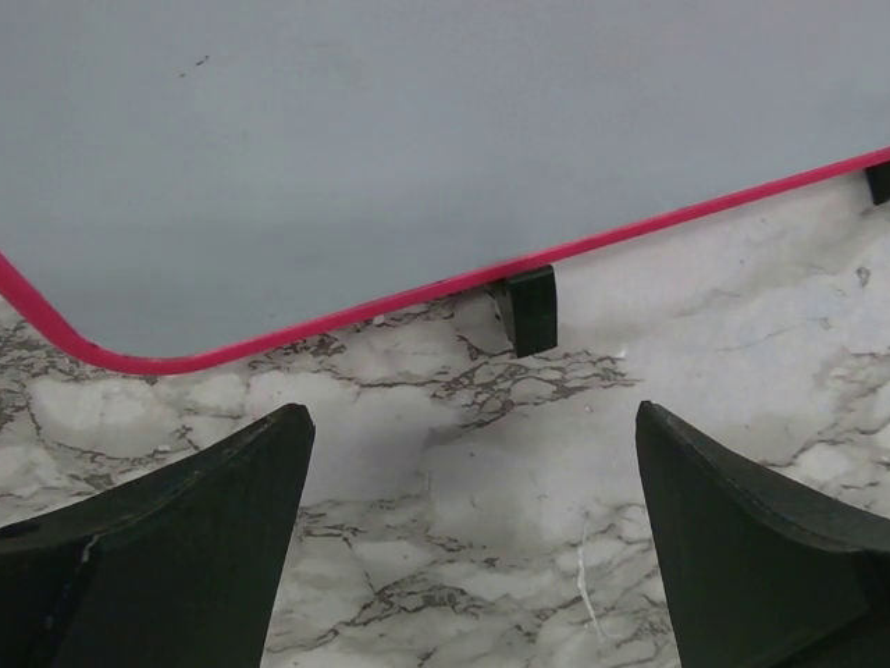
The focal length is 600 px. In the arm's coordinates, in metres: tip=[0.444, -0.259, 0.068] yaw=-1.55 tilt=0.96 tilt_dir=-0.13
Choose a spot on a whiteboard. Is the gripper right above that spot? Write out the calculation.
Whiteboard: at (463, 138)
Going straight down, the gripper lands at: (445, 410)
Error right in the picture ≈ -0.006 m (measured parallel to the ground, though from here the point appears right of the landing spot)
Error up in the picture ≈ 0.063 m
Picture right, in the arm's axes = (cos(yaw), sin(yaw)) = (cos(-1.55), sin(-1.55)) = (0.021, -1.000)
Picture up, in the arm's axes = (-sin(yaw), cos(yaw)) = (1.000, 0.021)
Move = error right · picture right + error up · picture up = -0.006 · (0.021, -1.000) + 0.063 · (1.000, 0.021) = (0.063, 0.007) m
New position = tip + move = (0.444, -0.259) + (0.063, 0.007) = (0.507, -0.252) m
Length of the move = √(0.063² + 0.007²) = 0.063 m
Lined up (within 0.02 m)? 0.063 ≥ 0.02, so no
